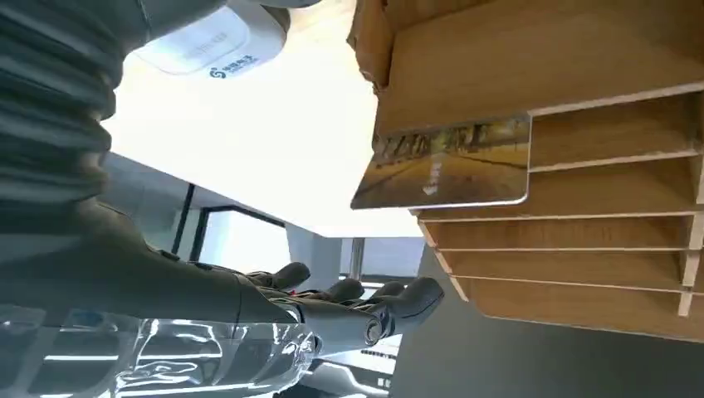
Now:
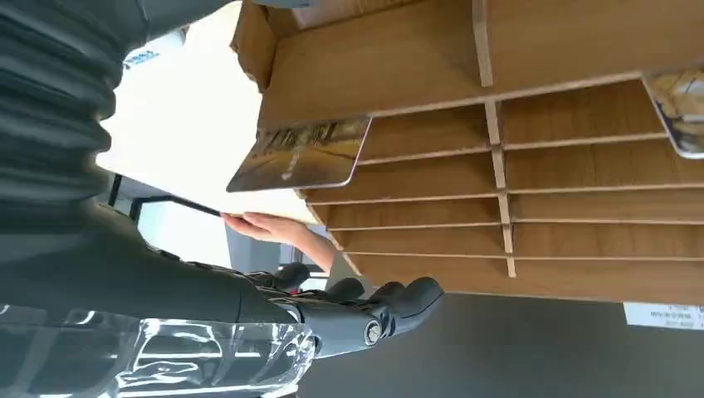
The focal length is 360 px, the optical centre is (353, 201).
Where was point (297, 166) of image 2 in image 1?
[442, 177]
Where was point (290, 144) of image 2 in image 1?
[424, 151]
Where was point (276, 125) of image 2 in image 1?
[399, 130]
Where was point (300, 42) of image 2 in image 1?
[425, 32]
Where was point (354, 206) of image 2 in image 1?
[472, 224]
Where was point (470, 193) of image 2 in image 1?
[651, 211]
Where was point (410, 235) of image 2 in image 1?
[540, 258]
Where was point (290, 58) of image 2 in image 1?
[411, 52]
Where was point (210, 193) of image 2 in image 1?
[284, 205]
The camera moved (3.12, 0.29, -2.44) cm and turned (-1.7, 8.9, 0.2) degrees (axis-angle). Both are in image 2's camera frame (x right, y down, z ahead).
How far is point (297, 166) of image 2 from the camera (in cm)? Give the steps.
Match in image 1: (442, 177)
Lens distortion: small
With the camera's turn undone = (442, 177) rotated by (1.7, -8.9, -0.2) degrees = (384, 167)
Disparity in x = 384 - 297 = 87 px
Pixels from centre = 384 - 353 = 31 px
Depth = (focal length * move right - pixels from centre * move ahead) / disparity = (360 * 3.12 - 31 * (-2.44)) / 87 = (1123.2 - (-75.64)) / 87 = 1198.84 / 87 = 13.8 cm
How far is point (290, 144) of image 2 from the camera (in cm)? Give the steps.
Match in image 1: (424, 151)
Lens distortion: small
With the camera's turn undone = (424, 151) rotated by (1.7, -8.9, -0.2) degrees = (367, 141)
Disparity in x = 367 - 290 = 77 px
Pixels from centre = 367 - 353 = 14 px
Depth = (focal length * move right - pixels from centre * move ahead) / disparity = (360 * 3.12 - 14 * (-2.44)) / 77 = (1123.2 - (-34.16)) / 77 = 1157.36 / 77 = 15.0 cm
